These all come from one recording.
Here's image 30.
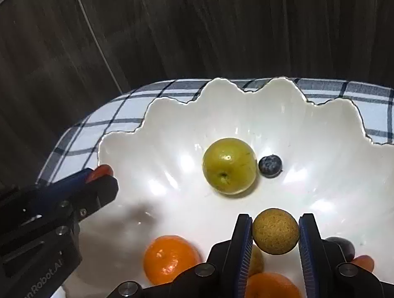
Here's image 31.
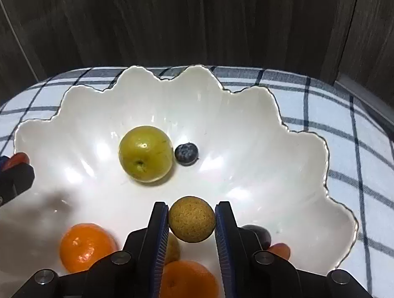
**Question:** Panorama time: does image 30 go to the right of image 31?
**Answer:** no

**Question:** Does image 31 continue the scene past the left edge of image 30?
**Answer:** no

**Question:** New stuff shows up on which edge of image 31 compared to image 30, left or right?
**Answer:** right

